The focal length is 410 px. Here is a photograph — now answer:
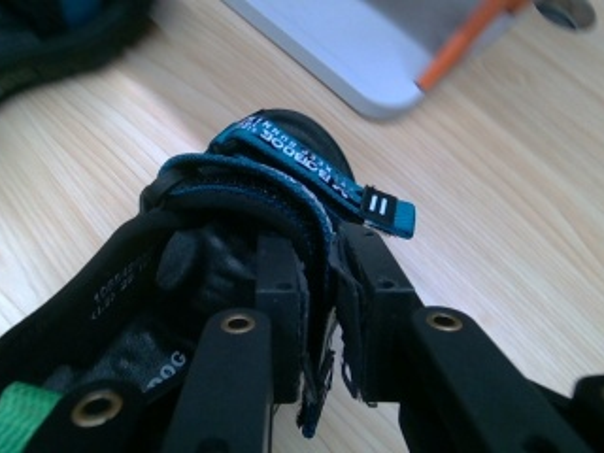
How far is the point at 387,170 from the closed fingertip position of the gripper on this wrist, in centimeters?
12.9

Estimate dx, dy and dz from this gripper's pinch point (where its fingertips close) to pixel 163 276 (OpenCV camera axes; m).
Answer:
(-0.043, 0.008, 0.004)

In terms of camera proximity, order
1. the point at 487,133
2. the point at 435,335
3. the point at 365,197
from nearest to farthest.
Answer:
the point at 435,335, the point at 365,197, the point at 487,133

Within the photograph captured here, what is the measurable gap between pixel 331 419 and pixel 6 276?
15.2 centimetres

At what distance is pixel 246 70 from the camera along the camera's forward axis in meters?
0.239

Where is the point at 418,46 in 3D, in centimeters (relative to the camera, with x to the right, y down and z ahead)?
(7.1, -11.1, 25.5)

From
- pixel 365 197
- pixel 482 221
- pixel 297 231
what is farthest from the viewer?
pixel 482 221

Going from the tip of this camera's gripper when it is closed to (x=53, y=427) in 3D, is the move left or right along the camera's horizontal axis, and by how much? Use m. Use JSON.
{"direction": "left", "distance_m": 0.034}

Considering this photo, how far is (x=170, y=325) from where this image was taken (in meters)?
0.114

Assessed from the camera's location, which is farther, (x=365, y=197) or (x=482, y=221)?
(x=482, y=221)

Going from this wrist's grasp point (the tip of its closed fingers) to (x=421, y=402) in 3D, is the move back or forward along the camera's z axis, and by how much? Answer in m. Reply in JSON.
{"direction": "back", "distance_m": 0.045}

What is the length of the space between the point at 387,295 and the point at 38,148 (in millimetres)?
197

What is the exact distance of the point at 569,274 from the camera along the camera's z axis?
22.2 cm

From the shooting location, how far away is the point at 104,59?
0.725 ft

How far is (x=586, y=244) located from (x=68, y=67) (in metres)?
0.293

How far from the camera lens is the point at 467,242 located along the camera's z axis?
219 mm

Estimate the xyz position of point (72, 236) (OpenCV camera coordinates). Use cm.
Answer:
(-10.5, 0.5, 18.2)

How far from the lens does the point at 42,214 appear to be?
18.4 centimetres

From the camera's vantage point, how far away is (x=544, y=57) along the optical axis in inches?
11.36

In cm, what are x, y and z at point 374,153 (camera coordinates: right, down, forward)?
(4.0, -4.0, 23.1)

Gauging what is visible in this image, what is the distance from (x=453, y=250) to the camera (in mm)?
215

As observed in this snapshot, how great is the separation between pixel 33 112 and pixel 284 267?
0.192 m

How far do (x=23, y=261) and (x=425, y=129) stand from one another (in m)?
0.220

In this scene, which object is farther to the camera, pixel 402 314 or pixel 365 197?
pixel 365 197

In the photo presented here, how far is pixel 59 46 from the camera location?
19.5 centimetres

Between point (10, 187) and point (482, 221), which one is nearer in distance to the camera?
point (10, 187)

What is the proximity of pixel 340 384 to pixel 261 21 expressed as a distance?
210 mm
